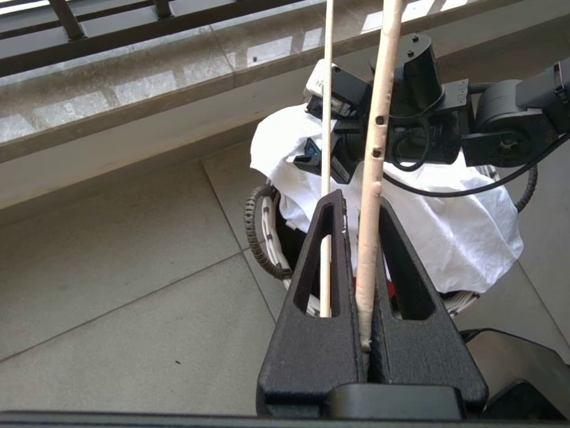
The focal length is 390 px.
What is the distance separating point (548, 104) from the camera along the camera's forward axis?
300 mm

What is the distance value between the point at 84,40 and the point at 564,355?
3.873 ft

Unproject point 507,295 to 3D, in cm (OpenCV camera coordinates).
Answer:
(54.9, 20.2, 91.3)

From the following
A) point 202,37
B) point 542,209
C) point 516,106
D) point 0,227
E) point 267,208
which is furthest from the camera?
point 542,209

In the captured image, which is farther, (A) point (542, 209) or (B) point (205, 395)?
(A) point (542, 209)

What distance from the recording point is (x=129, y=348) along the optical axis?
794mm

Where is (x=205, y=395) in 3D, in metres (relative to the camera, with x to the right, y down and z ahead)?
(-0.159, 0.361, 0.785)

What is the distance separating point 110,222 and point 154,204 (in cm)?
9.6

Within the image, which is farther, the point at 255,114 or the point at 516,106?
the point at 255,114

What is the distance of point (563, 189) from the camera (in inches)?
40.10

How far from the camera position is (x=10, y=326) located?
0.781 m

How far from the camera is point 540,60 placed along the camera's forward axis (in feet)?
3.737

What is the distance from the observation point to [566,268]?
3.131 feet

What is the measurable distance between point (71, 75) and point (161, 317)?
47.1 centimetres

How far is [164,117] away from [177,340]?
439mm

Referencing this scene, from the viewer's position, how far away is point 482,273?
1.657 feet

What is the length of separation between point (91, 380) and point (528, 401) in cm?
79.0

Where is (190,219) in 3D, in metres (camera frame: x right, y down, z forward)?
(-0.208, 0.012, 0.879)

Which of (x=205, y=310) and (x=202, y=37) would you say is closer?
(x=202, y=37)

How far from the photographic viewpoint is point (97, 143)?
2.329 ft

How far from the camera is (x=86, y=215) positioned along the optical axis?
0.852m

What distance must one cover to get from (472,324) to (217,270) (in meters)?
0.606

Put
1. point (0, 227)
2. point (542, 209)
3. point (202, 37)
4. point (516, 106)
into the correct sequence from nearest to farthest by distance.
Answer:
1. point (516, 106)
2. point (202, 37)
3. point (0, 227)
4. point (542, 209)
